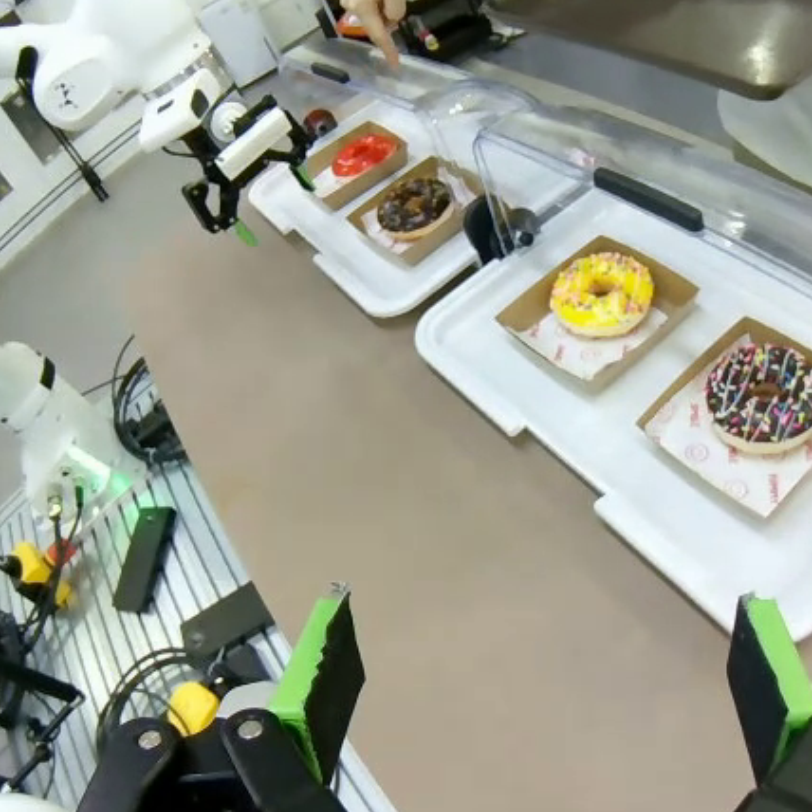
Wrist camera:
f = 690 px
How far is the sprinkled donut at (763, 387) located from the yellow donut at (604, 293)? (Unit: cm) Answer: 18.8 cm
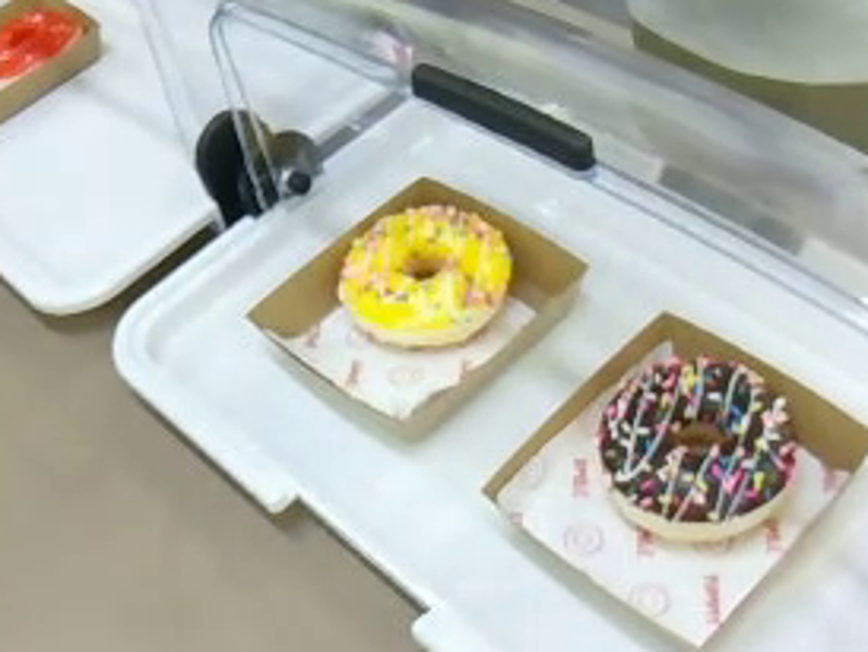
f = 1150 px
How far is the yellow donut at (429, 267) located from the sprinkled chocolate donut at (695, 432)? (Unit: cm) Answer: 19.2 cm
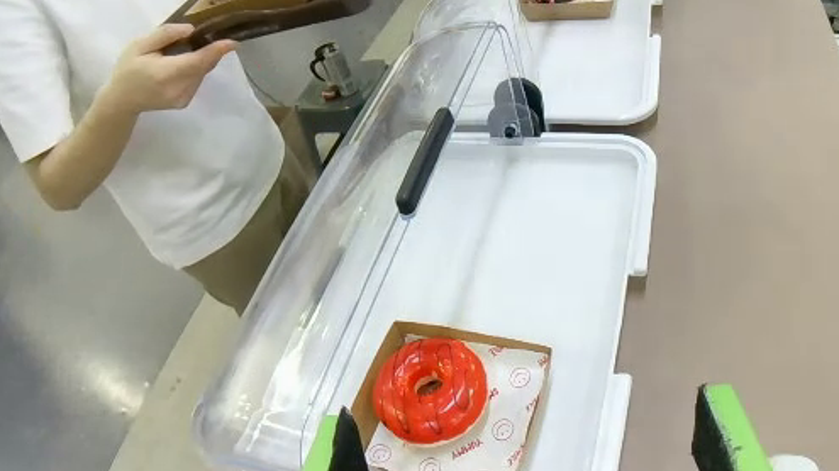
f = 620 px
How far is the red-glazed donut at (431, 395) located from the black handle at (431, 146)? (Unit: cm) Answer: 19.4 cm
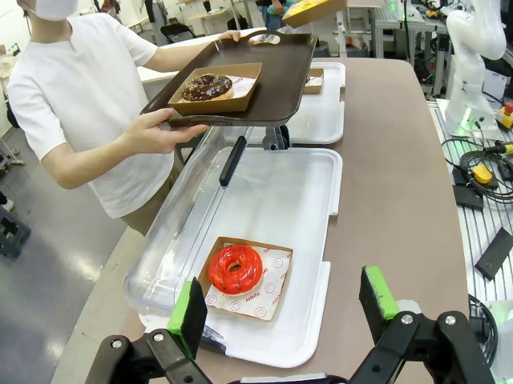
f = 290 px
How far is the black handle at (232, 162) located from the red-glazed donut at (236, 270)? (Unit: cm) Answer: 18.6 cm
